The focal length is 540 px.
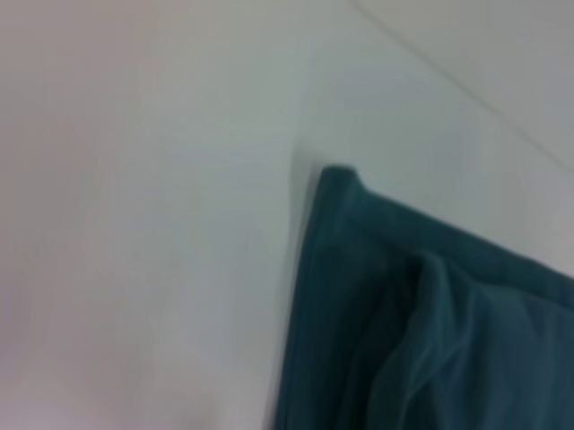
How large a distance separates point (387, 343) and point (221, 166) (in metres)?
0.102

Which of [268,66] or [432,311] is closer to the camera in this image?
[432,311]

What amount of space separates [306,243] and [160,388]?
0.086 metres

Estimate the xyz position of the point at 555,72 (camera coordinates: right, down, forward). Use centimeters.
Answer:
(20.1, -10.8, 40.4)

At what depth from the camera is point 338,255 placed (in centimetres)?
24.3

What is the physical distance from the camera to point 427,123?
311 millimetres

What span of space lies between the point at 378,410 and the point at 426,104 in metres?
0.179

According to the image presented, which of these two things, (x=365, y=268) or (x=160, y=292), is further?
(x=365, y=268)

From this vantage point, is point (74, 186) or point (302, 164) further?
point (302, 164)

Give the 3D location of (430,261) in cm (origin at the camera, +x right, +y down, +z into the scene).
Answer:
(6.0, 1.7, 22.3)

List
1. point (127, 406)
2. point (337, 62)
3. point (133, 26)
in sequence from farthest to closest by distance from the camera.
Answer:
point (337, 62) > point (133, 26) > point (127, 406)

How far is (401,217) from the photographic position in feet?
0.899

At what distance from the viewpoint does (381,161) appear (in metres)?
0.283

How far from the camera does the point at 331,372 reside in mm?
226

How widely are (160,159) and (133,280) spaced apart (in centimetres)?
5.0

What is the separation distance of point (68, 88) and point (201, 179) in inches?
2.35

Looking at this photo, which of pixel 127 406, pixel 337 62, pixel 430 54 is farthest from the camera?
pixel 430 54

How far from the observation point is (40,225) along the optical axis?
0.186 meters

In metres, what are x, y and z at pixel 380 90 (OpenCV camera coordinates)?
(0.054, -0.070, 0.298)

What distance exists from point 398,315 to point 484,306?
3.9 cm

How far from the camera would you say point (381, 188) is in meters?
0.277

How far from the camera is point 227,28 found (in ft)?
0.832

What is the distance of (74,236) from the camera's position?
19.1 centimetres
